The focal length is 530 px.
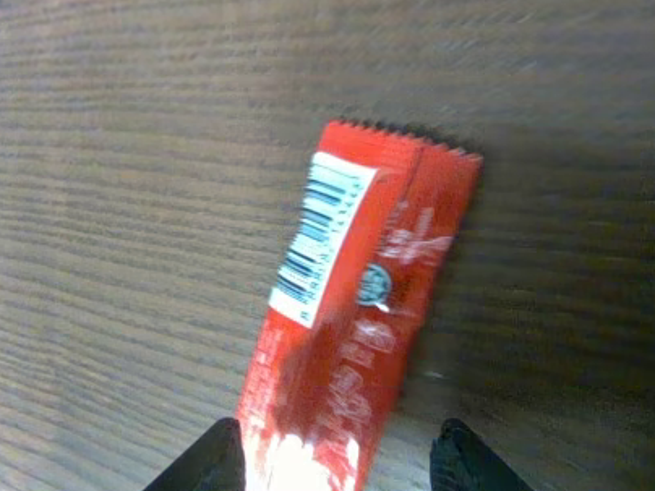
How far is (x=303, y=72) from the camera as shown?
11.3 cm

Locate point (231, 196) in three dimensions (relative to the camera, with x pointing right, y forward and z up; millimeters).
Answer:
(-22, 123, 11)

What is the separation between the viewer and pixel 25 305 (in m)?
0.159

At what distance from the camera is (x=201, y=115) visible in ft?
0.411

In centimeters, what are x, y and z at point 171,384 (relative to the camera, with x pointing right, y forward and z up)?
(-4.0, 13.3, -3.6)

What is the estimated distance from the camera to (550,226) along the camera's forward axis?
0.300ft

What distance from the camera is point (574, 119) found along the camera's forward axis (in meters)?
0.089

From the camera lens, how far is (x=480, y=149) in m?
0.097

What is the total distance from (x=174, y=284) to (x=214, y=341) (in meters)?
0.018

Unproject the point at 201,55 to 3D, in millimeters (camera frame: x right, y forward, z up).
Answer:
(-29, 125, 44)

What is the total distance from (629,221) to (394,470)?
65mm

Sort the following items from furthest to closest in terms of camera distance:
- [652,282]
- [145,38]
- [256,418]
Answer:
[145,38]
[256,418]
[652,282]

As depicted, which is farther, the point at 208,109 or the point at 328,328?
the point at 208,109

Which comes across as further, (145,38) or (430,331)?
(145,38)

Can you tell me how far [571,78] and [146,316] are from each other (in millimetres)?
110

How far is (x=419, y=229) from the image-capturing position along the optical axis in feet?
0.318

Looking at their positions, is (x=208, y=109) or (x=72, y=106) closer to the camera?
(x=208, y=109)

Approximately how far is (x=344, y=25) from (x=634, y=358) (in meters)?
0.083

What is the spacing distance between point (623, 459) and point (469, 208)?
0.166 ft

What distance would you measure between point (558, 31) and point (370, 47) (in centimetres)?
3.5

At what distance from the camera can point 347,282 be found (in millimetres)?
99

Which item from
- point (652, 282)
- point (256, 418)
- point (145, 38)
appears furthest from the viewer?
point (145, 38)

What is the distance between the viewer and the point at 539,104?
0.092 m
